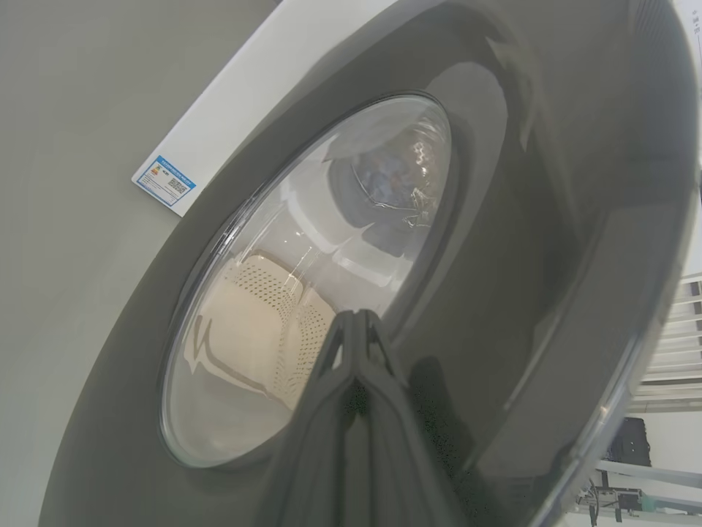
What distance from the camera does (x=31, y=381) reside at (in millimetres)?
494

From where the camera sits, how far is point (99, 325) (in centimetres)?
58.5

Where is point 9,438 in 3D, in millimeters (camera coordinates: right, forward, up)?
(-443, 450, -226)

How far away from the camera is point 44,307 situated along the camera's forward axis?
542 mm

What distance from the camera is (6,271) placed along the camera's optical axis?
20.66 inches

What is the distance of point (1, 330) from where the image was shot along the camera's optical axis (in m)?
0.494

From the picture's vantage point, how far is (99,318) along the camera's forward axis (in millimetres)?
590

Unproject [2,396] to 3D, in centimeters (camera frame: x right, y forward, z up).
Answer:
(-46.3, 46.5, -17.6)

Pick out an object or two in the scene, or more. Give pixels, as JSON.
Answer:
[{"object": "washing machine door", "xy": [541, 184]}, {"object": "blue label", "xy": [164, 181]}]

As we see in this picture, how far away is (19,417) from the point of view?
467 millimetres

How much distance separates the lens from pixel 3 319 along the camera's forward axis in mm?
500
